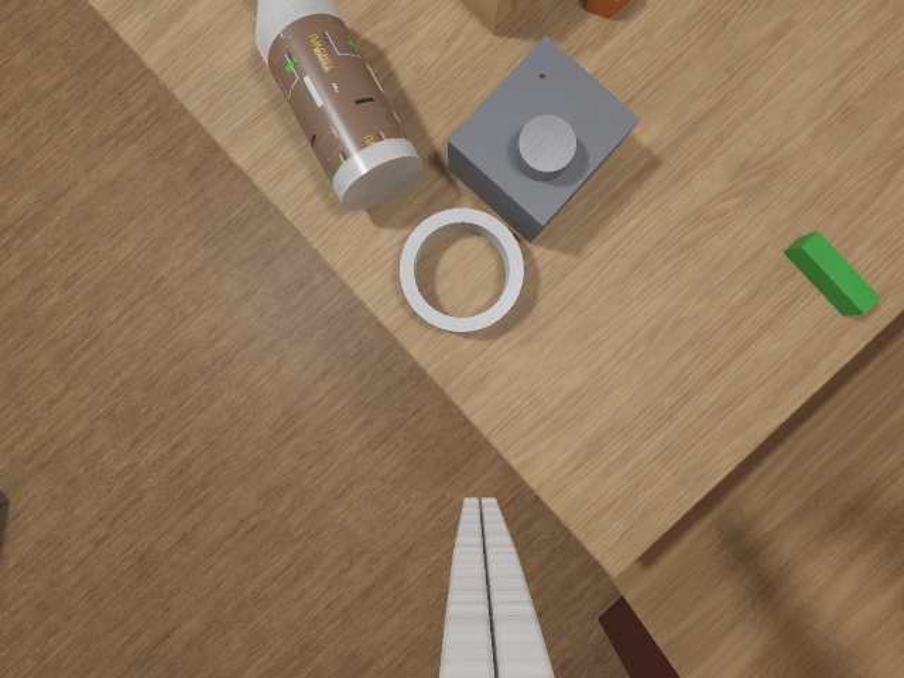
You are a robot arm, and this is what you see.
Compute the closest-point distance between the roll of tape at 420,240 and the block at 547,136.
10 mm

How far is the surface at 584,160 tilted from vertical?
90°

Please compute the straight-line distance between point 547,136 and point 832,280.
261 mm

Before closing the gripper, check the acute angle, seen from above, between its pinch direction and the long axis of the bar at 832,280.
47°

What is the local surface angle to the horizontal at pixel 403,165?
90°

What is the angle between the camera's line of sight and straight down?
1°

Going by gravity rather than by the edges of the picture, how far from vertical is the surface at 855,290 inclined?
89°

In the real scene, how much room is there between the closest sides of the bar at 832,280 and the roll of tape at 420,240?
224 mm

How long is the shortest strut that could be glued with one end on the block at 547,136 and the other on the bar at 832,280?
166 mm

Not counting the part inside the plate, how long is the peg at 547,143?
18 mm

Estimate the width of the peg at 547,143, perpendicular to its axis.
40 mm

